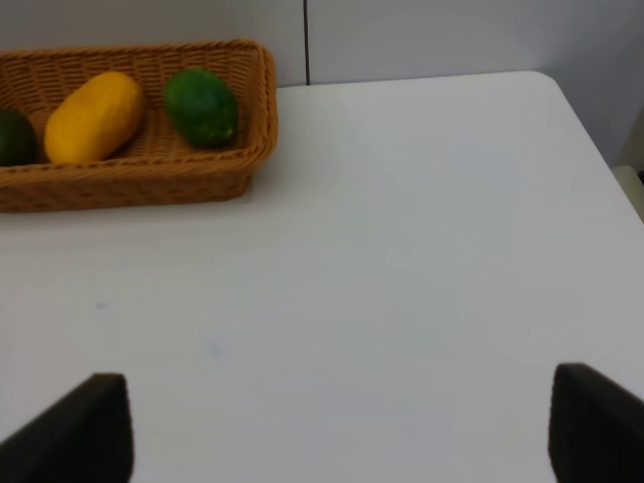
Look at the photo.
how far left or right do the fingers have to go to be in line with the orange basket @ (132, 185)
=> 6.4 in to the left.
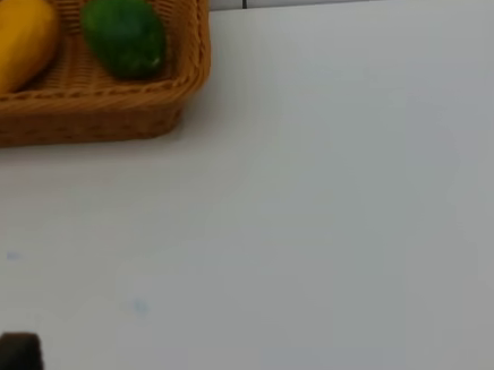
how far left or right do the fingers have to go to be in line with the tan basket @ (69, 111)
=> 5.5 in to the left.
